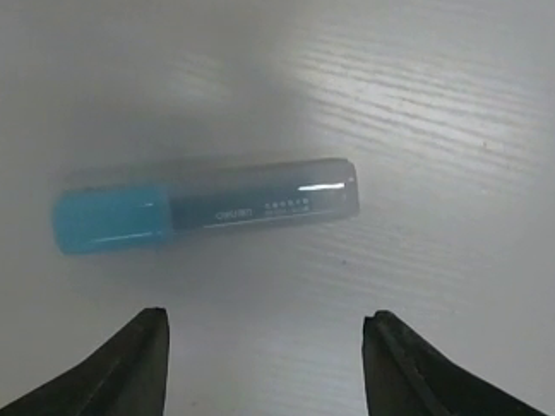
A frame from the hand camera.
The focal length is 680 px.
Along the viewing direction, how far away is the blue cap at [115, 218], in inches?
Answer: 10.0 inches
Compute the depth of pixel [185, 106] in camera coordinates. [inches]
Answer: 10.3 inches
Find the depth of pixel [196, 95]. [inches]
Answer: 10.2 inches
